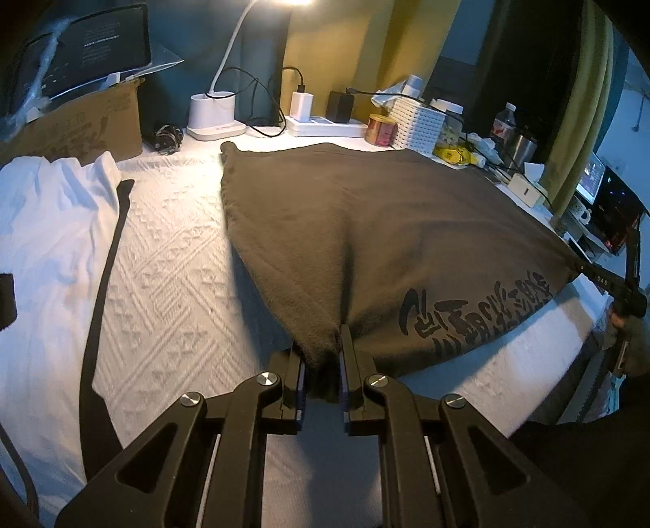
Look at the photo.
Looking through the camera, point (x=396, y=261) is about 176 mm away.
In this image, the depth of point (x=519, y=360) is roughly 175 mm.
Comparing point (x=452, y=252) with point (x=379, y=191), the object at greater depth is point (x=379, y=191).
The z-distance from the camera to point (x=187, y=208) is 225 mm.
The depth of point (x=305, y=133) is 426 mm.
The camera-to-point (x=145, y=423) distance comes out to 96 mm.
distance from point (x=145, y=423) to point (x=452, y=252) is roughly 268 mm
